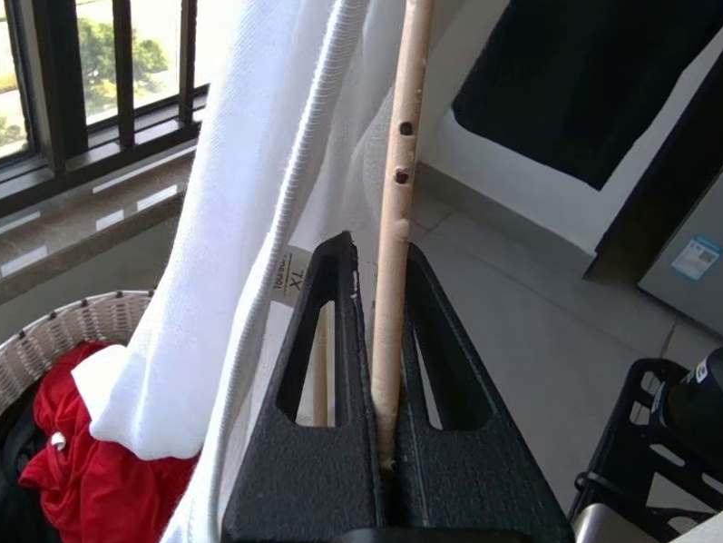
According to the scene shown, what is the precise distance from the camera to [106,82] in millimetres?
1038

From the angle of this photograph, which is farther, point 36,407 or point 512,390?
point 512,390

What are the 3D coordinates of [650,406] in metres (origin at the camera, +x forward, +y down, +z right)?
(0.649, 0.144, 0.306)

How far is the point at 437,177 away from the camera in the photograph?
1.94m

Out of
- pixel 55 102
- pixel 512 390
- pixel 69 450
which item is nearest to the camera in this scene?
pixel 69 450

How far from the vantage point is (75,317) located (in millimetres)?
765

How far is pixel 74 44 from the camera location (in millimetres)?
898

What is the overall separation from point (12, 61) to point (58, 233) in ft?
0.92

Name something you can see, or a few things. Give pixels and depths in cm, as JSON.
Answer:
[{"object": "basket", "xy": [4, 369], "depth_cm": 68.8}, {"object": "red garment", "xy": [94, 478], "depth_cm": 59.4}]

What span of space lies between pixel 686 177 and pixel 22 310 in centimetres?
153.7

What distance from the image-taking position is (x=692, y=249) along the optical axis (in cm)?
157.5

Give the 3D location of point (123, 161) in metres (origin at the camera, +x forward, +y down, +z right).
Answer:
(1.082, -0.208, -0.449)

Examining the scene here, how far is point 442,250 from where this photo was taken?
1.79m

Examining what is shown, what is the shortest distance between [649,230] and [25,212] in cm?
156.0

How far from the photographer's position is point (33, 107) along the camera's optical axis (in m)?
0.93

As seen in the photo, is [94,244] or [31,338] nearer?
[31,338]

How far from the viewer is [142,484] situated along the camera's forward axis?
1.994ft

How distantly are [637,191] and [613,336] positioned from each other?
15.94 inches
